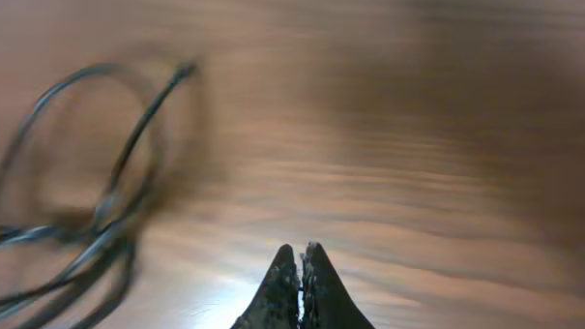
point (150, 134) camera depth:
24.1 cm
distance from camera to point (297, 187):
22.1 cm
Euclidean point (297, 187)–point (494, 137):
13.6 cm
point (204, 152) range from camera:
23.3 cm
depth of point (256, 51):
23.4 cm
